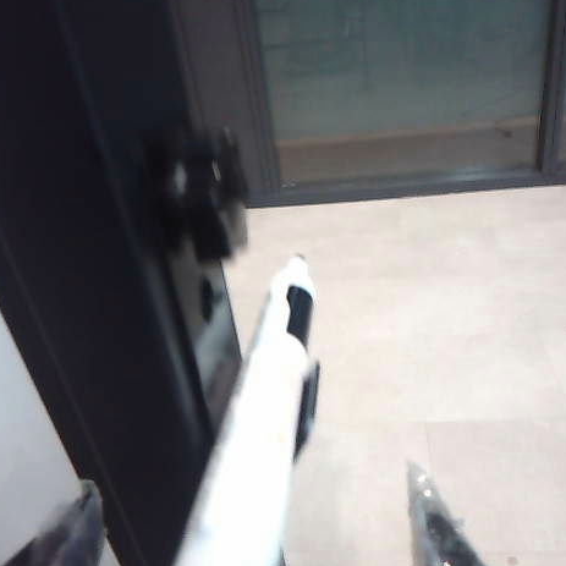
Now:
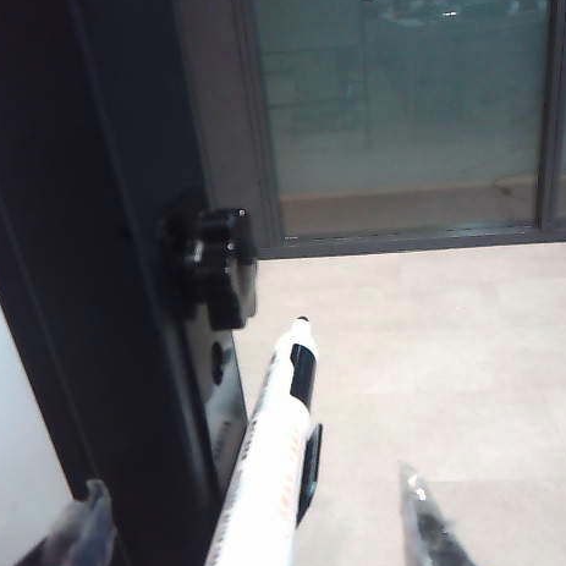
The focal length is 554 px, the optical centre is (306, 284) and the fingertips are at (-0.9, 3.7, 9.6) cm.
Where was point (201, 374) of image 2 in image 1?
[188, 311]
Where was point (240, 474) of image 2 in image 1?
[233, 410]
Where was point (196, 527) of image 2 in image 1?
[186, 468]
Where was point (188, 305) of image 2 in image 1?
[171, 235]
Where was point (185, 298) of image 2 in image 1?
[167, 228]
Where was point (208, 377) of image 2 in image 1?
[197, 314]
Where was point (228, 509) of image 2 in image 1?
[219, 445]
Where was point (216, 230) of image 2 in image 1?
[201, 157]
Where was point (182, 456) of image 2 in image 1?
[170, 395]
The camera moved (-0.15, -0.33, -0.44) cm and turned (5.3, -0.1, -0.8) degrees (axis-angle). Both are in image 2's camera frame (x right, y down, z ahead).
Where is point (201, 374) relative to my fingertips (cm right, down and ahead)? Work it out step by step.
Match in image 1: (188, 311)
Lens distortion: small
With the camera's turn undone = (188, 311) rotated by (-5.3, 0.1, 0.8) degrees = (187, 361)
Parallax in x = 187 - 201 = -14 px
Pixels from centre = 187 - 306 = -119 px
Depth = (focal length * move right - pixels from centre * move ahead) / parallax = (554 * (-0.15) - (-119) * (-0.44)) / (-14) = (-83.1 - 52.36) / (-14) = -135.46 / (-14) = 9.7 cm
Right of the camera = (x - centre x) * depth / focal length = (201 - 306) * 9.7 / 554 = -1.8 cm
Down from the camera = (y - centre y) * depth / focal length = (374 - 284) * 9.7 / 554 = 1.6 cm
From the fingertips = (right, down, depth) - fingertips = (-1.8, 1.6, 9.7) - (-0.9, 3.7, 9.6) = (-0.9, -2.1, 0.1) cm
Between the fingers? maybe
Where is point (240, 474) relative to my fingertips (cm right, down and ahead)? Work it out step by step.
Match in image 1: (233, 410)
Lens distortion: small
With the camera's turn undone = (233, 410) rotated by (-5.3, 0.1, 0.8) degrees = (230, 464)
Parallax in x = 230 - 240 = -10 px
Pixels from centre = 230 - 306 = -76 px
Depth = (focal length * move right - pixels from centre * move ahead) / parallax = (554 * (-0.15) - (-76) * (-0.44)) / (-10) = (-83.1 - 33.44) / (-10) = -116.54 / (-10) = 11.7 cm
Right of the camera = (x - centre x) * depth / focal length = (240 - 306) * 11.7 / 554 = -1.4 cm
Down from the camera = (y - centre y) * depth / focal length = (474 - 284) * 11.7 / 554 = 4.0 cm
From the fingertips = (right, down, depth) - fingertips = (-1.4, 4.0, 11.7) - (-0.9, 3.7, 9.6) = (-0.5, 0.3, 2.1) cm
Between the fingers? no
